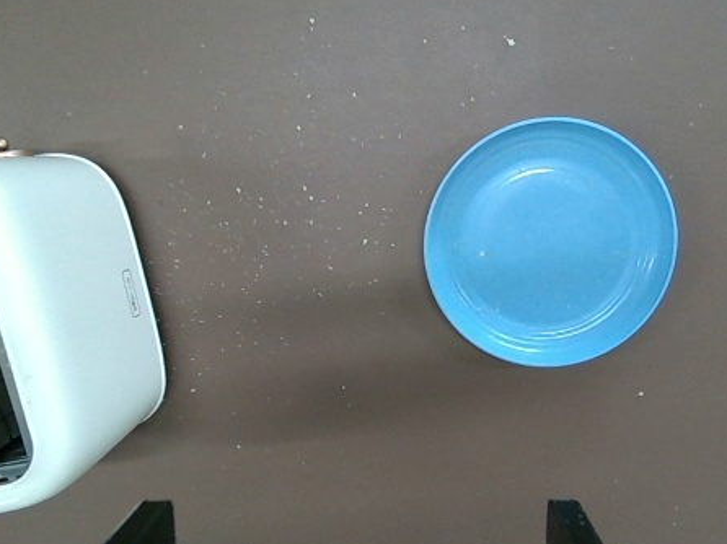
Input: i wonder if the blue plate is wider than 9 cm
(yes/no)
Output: yes
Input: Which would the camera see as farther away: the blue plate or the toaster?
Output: the blue plate
